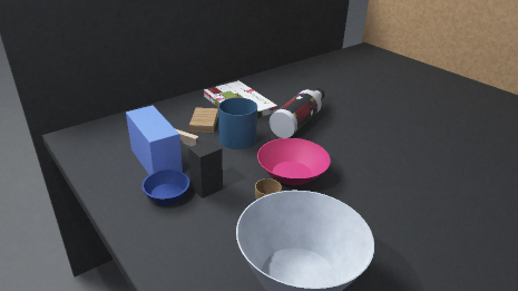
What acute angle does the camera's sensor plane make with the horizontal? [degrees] 57°
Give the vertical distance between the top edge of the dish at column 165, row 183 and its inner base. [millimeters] 23 mm
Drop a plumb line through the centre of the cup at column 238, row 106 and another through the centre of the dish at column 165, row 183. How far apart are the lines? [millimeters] 244 mm
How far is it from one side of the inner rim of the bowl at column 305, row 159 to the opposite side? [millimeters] 140 mm
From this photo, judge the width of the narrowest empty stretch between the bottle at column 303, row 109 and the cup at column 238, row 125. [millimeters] 35 mm
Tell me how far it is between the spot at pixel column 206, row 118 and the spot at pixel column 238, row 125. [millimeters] 137 mm
